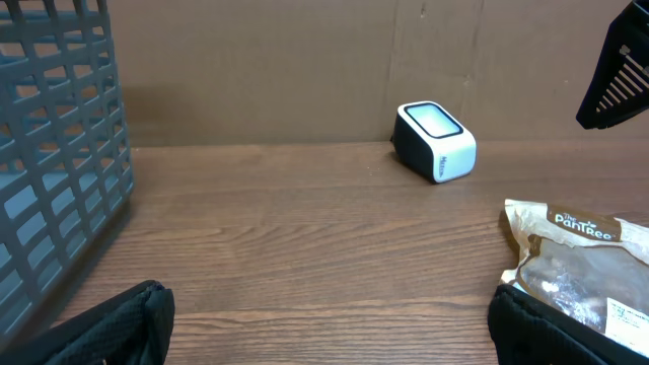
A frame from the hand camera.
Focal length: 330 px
distance from camera to the brown snack bag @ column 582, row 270?
A) 43.0 cm
B) 12.6 cm
C) 28.5 cm
D) 19.0 cm
Answer: C) 28.5 cm
By how much, and which way, is the brown snack bag off to the side of the gripper?
A) left 22.6 cm
B) right 22.6 cm
Answer: B) right 22.6 cm
